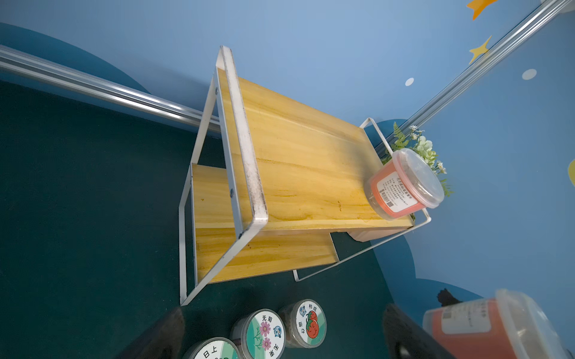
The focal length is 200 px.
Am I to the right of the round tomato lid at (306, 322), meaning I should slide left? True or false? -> false
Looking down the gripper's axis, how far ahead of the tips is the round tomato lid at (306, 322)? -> 0.190 m
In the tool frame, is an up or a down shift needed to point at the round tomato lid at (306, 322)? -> down
